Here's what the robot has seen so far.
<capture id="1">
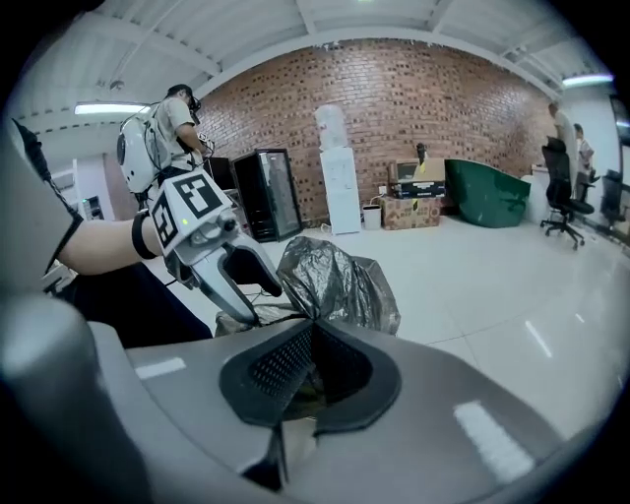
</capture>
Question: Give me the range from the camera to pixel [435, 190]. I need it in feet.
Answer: 3.9 ft.

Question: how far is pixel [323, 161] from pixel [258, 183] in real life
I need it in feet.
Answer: 2.5 ft.

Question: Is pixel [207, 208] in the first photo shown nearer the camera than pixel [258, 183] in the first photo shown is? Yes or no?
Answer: Yes.

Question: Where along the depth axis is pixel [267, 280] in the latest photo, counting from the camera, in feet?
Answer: 0.7 ft.

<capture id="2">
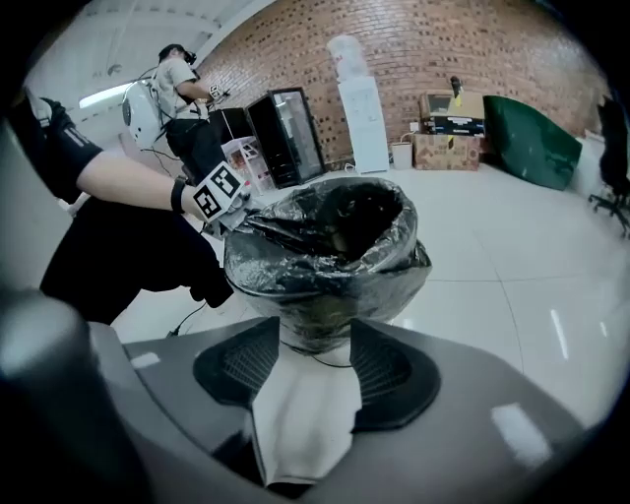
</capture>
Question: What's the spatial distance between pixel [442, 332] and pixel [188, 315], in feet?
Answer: 3.0 ft.

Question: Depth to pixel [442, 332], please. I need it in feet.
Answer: 0.8 ft.

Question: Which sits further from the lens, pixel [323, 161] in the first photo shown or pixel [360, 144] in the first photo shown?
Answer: Pixel [360, 144] in the first photo shown.

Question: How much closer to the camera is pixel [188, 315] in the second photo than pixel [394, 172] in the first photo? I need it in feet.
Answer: 2.6 ft.

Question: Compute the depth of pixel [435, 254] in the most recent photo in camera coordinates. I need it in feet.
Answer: 1.4 ft.

